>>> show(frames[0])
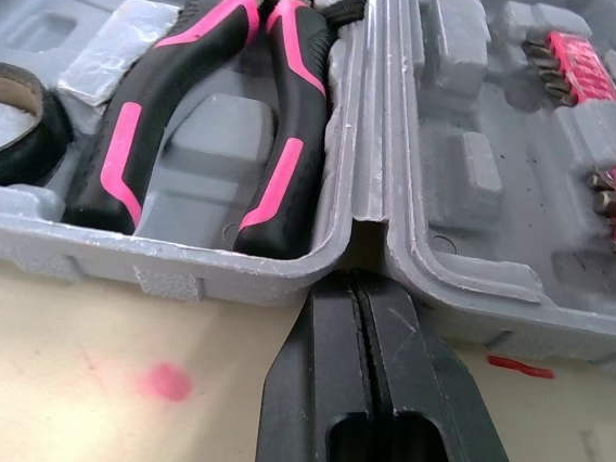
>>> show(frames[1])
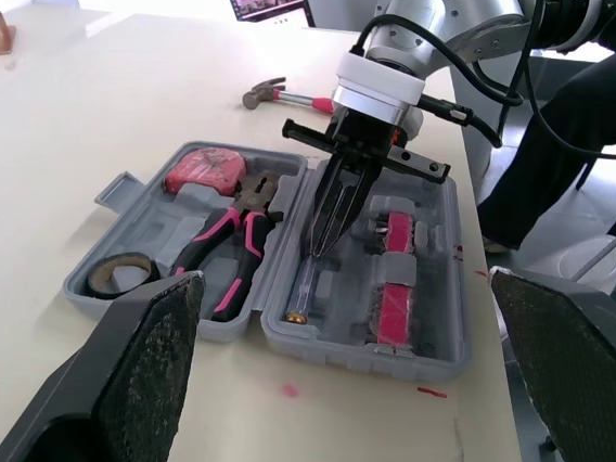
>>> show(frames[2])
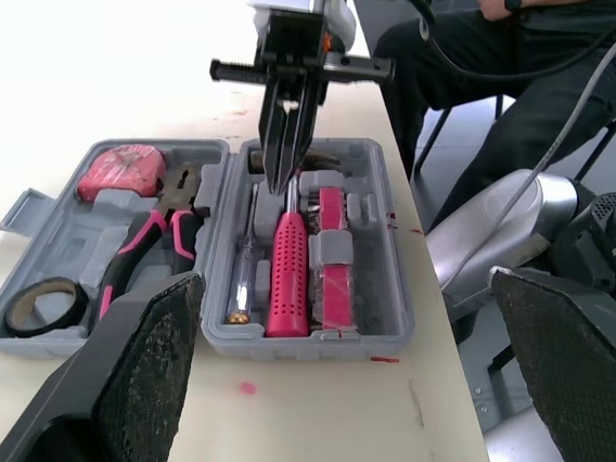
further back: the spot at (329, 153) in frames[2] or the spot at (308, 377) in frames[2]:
The spot at (329, 153) in frames[2]
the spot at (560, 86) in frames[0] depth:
14.3 centimeters
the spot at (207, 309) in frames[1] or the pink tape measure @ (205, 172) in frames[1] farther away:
The pink tape measure @ (205, 172) in frames[1]
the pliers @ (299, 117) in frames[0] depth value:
10.8 centimeters
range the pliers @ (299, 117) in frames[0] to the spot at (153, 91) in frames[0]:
3.7 centimeters
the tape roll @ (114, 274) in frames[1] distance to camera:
26.8 centimeters
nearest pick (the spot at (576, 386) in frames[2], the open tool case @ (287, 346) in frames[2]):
The spot at (576, 386) in frames[2]
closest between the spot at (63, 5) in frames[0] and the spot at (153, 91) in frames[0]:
The spot at (153, 91) in frames[0]
